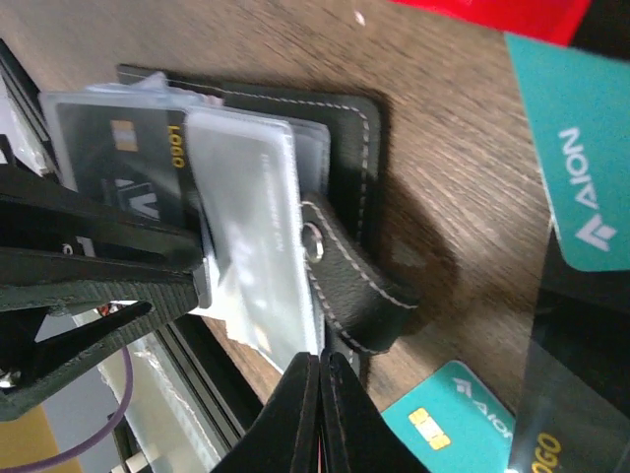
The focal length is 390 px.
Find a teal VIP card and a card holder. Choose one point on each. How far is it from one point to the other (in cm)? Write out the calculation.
Teal VIP card: at (574, 91), depth ≈ 5.5 cm
Card holder: at (372, 305), depth ≈ 8.2 cm
Gap across the image ≈ 4.4 cm
Depth gap = 8.2 − 5.5 = 2.7 cm
Total distance = √(gap across the image² + depth gap²) = √(4.4² + 2.7²) = 5.2 cm
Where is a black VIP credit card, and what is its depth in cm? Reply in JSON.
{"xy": [128, 157], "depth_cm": 14.4}
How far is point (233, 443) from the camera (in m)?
0.24
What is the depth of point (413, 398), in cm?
10.4
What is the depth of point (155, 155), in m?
0.14
